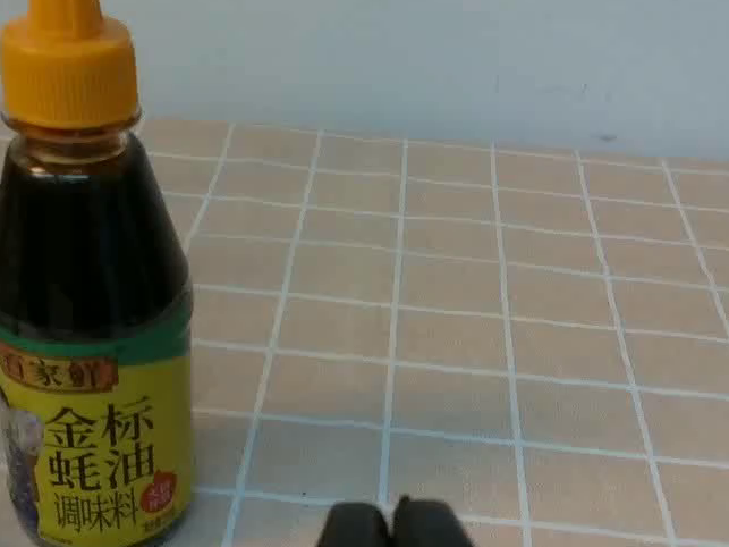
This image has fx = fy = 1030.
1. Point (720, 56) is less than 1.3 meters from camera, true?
Yes.
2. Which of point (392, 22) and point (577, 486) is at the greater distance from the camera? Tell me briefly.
It's point (392, 22).
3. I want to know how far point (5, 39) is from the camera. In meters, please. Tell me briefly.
Around 0.247 meters.
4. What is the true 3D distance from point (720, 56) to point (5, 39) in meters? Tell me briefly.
Straight line: 0.453 meters.
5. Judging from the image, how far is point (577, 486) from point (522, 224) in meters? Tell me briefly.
Around 0.191 meters, point to point.
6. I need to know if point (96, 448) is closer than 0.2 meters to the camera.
No.
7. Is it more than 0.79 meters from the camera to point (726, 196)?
No.
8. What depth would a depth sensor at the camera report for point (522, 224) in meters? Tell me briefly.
Estimated at 0.525 meters.
